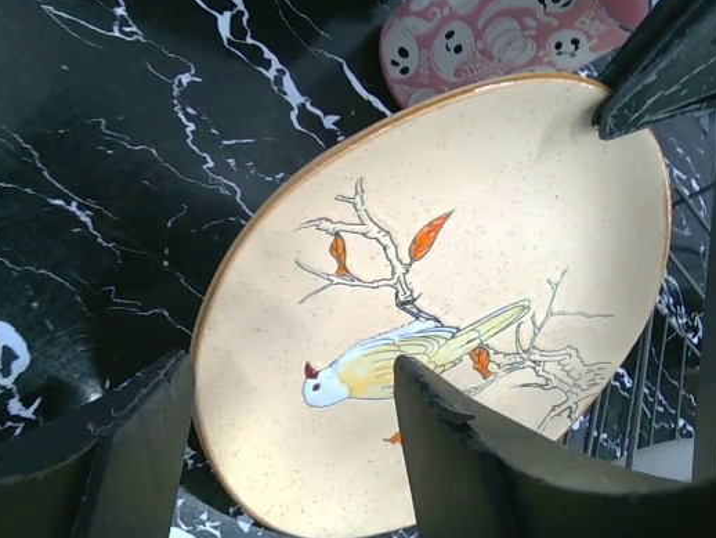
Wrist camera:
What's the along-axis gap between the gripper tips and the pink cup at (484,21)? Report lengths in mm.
193 mm
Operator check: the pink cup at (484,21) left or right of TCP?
right
